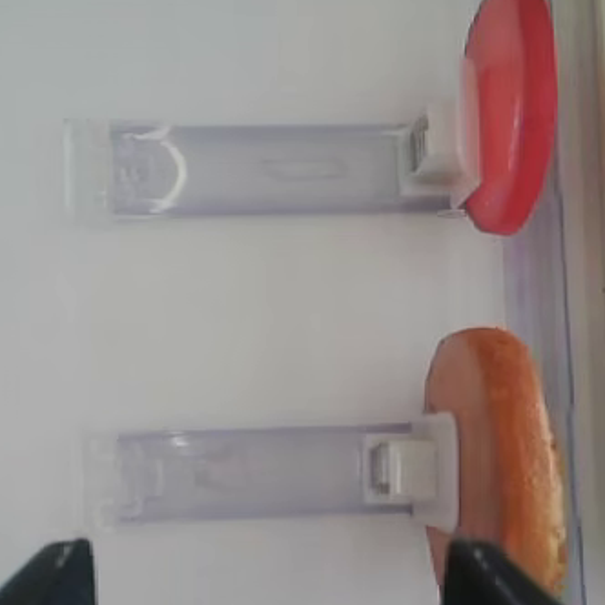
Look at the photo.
tool tip to the bun at x=483, y=374 = 153mm
